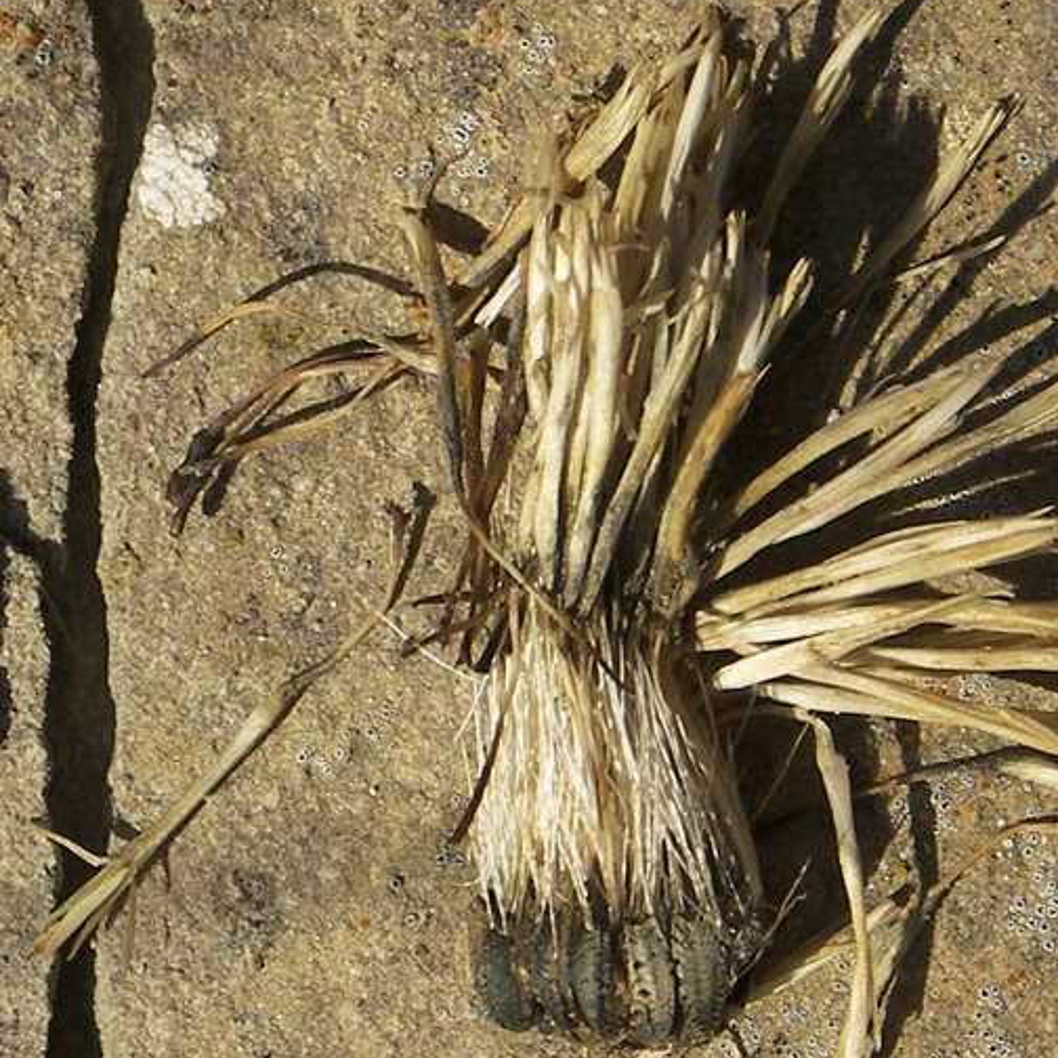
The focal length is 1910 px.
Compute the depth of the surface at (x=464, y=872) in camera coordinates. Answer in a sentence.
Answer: I'd estimate 0.077m.
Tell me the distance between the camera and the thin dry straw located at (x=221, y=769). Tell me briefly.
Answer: Approximately 0.076m.
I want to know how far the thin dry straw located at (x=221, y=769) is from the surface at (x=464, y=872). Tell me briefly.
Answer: Around 0.011m, point to point.
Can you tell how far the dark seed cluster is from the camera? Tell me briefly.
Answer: Around 0.072m.
